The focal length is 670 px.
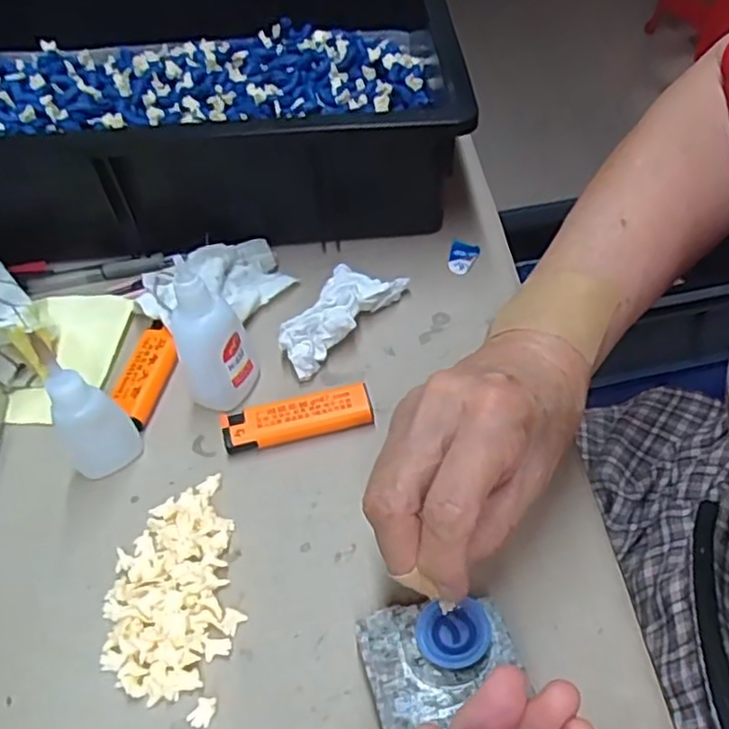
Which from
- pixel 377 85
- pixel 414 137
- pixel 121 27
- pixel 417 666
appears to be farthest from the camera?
pixel 121 27

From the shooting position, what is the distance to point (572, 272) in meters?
0.321

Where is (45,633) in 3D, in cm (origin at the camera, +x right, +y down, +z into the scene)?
(-14.5, 12.3, 30.8)

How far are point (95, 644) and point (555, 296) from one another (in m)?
0.265

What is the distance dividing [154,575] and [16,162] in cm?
26.8

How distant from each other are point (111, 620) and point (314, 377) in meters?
0.166

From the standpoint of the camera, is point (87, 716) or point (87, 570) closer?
point (87, 716)

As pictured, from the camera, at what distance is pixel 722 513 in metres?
0.356

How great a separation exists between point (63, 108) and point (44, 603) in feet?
1.244

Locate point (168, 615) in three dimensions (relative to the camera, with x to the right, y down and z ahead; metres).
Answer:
(-0.087, 0.113, 0.299)

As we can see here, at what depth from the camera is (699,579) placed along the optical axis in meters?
0.329

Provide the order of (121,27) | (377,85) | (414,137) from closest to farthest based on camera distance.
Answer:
(414,137), (377,85), (121,27)

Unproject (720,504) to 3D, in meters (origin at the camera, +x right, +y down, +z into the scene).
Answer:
(0.203, 0.080, 0.360)

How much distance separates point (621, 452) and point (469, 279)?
6.13 inches

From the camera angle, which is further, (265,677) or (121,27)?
(121,27)

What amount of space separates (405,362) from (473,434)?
16.6 centimetres

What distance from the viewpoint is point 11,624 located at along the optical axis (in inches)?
12.29

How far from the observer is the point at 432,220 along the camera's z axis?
1.553 feet

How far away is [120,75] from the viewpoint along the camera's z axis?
0.596 metres

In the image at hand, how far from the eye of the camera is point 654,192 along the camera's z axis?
0.336m

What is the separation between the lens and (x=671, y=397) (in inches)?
18.61

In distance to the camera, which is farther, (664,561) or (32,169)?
(32,169)

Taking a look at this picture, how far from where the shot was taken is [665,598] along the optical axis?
348mm
